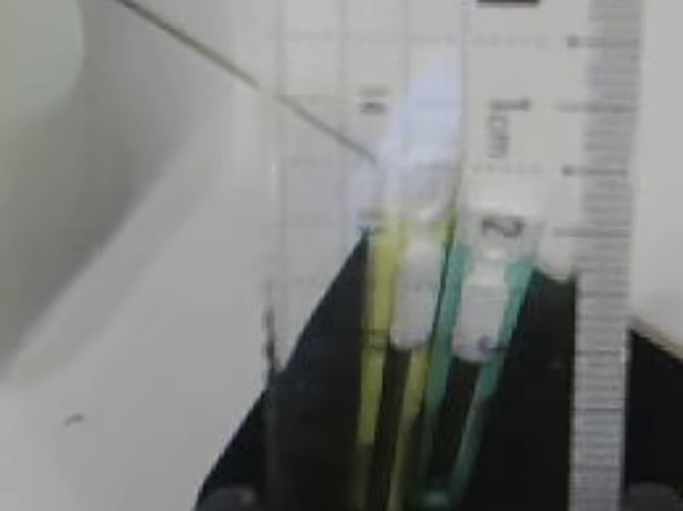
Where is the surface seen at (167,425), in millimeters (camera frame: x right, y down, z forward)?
(-43, 42, 323)

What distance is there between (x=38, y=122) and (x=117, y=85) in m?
0.02

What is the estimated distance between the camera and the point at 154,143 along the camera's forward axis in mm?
359

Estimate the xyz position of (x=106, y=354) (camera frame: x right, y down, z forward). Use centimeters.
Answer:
(-5.8, 2.5, 32.9)

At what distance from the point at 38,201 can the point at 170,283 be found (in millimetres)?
41

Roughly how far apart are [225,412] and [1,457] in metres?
0.05

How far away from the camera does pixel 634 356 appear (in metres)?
0.24

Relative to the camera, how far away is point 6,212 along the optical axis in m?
0.34

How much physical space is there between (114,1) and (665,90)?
0.17 m

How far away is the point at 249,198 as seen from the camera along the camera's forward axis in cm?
35.7

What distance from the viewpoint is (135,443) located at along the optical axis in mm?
320

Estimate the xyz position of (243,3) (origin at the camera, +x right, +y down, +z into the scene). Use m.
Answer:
(-0.029, -0.074, 0.386)

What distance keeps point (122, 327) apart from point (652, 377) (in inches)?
5.73

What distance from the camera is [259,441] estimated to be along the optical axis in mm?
226

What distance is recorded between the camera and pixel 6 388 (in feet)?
1.05

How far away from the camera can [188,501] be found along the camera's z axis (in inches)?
12.42

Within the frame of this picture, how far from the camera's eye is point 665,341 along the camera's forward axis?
0.36 meters
